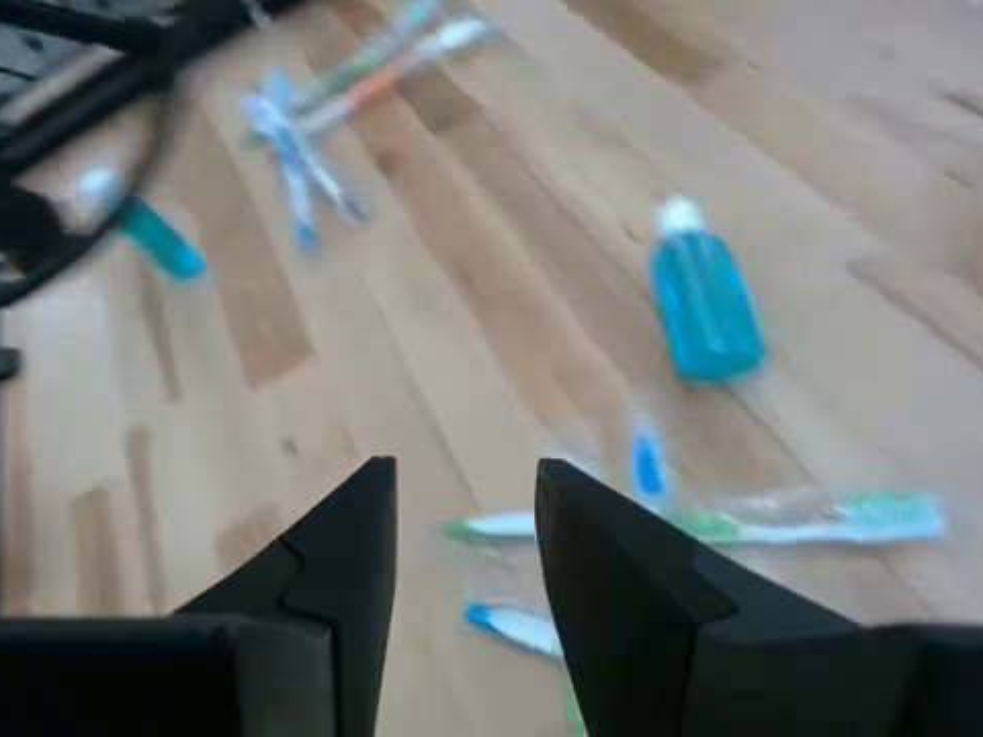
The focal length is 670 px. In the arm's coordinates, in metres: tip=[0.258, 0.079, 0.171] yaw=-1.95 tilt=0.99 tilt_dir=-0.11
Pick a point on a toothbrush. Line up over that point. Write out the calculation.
Toothbrush: at (529, 631)
Going straight down, the gripper lands at: (613, 668)
Error right in the picture ≈ -0.031 m
Error up in the picture ≈ 0.015 m
Picture right, in the arm's axes = (cos(yaw), sin(yaw)) = (cos(-1.95), sin(-1.95)) = (-0.370, -0.929)
Picture up, in the arm's axes = (-sin(yaw), cos(yaw)) = (0.929, -0.370)
Move = error right * picture right + error up * picture up = -0.031 * (-0.370, -0.929) + 0.015 * (0.929, -0.370) = (0.025, 0.023) m
Goal = tip + move = (0.258, 0.079) + (0.025, 0.023) = (0.283, 0.102) m
Length of the move = sqrt(0.025^2 + 0.023^2) = 0.034 m
Lined up before moving (within 0.02 m)? 0.034 >= 0.02, so no
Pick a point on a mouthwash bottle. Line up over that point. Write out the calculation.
Mouthwash bottle: at (711, 324)
Going straight down, the gripper lands at: (613, 668)
Error right in the picture ≈ 0.066 m
Error up in the picture ≈ 0.133 m
Picture right, in the arm's axes = (cos(yaw), sin(yaw)) = (cos(-1.95), sin(-1.95)) = (-0.370, -0.929)
Picture up, in the arm's axes = (-sin(yaw), cos(yaw)) = (0.929, -0.370)
Move = error right * picture right + error up * picture up = 0.066 * (-0.370, -0.929) + 0.133 * (0.929, -0.370) = (0.099, -0.111) m
Goal = tip + move = (0.258, 0.079) + (0.099, -0.111) = (0.357, -0.032) m
Length of the move = sqrt(0.099^2 + (-0.111)^2) = 0.149 m
Lined up before moving (within 0.02 m)? 0.149 >= 0.02, so no
